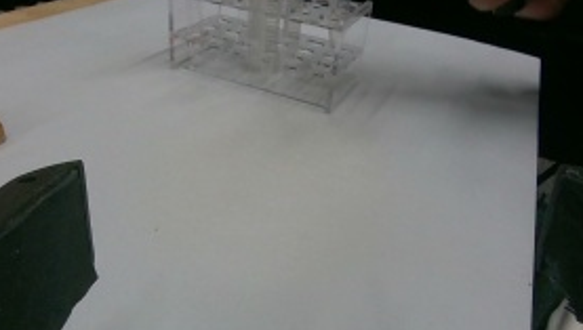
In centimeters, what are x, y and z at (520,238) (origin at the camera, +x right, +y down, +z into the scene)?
(13.1, 4.2, 26.6)

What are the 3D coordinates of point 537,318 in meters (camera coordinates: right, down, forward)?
(0.116, 0.073, 0.221)

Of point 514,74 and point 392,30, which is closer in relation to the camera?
point 514,74

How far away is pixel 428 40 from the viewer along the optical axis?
56.6 cm

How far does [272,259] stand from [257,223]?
0.03m

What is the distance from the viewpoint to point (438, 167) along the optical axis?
1.052 feet

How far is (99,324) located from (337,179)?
16.3 centimetres

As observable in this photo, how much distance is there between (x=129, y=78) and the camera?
0.38 meters

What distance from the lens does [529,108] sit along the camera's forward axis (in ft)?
1.40

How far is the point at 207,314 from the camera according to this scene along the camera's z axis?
0.20m

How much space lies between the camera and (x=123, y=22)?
500 mm

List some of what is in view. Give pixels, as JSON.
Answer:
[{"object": "clear plastic rack", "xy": [268, 40]}]

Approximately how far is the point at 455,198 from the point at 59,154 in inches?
9.84

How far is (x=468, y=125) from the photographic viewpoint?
38.0cm

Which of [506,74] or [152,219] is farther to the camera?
[506,74]

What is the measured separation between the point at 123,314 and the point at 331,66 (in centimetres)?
23.7

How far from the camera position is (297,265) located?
0.745 ft

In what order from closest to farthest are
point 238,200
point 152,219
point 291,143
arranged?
point 152,219, point 238,200, point 291,143
